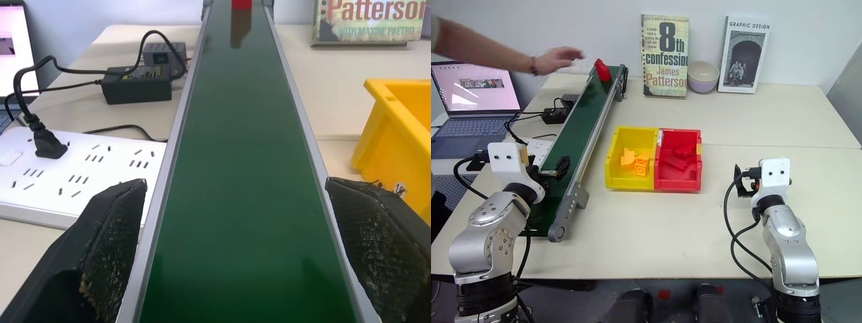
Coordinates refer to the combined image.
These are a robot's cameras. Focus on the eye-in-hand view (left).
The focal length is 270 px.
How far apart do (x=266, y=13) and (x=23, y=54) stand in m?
0.62

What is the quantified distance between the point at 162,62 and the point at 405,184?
1.135 feet

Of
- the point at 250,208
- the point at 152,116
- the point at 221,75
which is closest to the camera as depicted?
the point at 250,208

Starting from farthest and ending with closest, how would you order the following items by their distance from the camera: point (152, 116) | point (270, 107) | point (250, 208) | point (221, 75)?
point (152, 116), point (221, 75), point (270, 107), point (250, 208)

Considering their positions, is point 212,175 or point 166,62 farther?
point 166,62

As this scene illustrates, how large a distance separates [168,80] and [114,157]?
0.15 meters

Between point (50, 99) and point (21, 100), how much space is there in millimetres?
180

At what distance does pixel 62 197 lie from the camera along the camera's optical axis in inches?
8.01

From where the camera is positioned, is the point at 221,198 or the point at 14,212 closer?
the point at 221,198

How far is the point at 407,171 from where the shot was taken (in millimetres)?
171

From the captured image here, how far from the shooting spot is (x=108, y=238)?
2.64 inches

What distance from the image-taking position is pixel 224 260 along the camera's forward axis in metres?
0.11

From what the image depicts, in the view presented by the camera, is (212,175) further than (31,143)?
No

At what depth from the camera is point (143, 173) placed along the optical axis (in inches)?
8.65

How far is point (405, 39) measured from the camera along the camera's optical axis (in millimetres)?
447

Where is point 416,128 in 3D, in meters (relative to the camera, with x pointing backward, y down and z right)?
(-0.161, -0.021, 0.124)

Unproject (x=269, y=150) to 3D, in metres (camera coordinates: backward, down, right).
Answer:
(-0.162, -0.008, 0.033)

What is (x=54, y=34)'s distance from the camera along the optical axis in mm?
637

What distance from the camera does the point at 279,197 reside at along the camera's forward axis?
0.13 metres

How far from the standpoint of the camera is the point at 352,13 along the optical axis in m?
0.44

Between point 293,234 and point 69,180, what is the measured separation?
0.18m

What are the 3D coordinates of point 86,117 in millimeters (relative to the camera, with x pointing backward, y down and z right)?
(-335, -58, -164)

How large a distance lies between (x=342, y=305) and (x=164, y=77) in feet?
1.04
